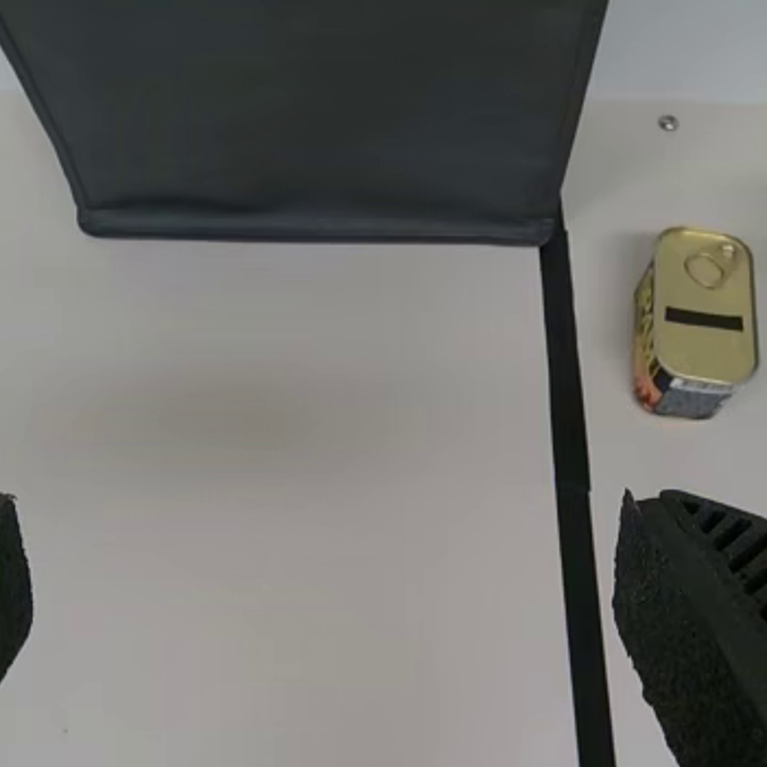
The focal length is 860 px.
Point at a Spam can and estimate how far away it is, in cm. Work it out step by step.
Position in the image: (695, 298)
Opposite edges: (695, 230), (695, 418)
Span in the image = 418 − 230 = 188 px
Real span ≈ 10.9 cm
Distance from the camera = focal length × real span / span in the image = 860 × 10.9 / 188 = 49.9 cm
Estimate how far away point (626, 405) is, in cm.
49.3
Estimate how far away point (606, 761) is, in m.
0.411
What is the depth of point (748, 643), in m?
0.082
